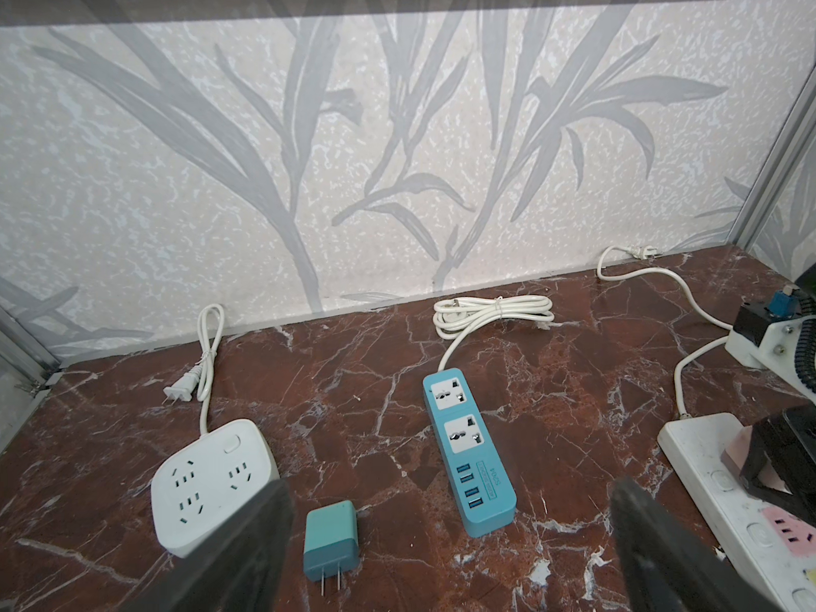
If the gripper stays where it is, which is closer to its fingertips, the white square power strip at pixel (220, 470) or the blue power strip at pixel (485, 495)? Answer in JSON.
=> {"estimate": "blue power strip"}
Which way along the image's horizontal axis does the blue power strip at pixel (485, 495) need to go to meet the teal plug? Reply with left or right. Answer in JSON.
=> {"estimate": "left"}
Would the fingertips end up beyond the teal plug if the gripper moved forward exactly 280 mm? Answer in JSON.
=> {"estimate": true}
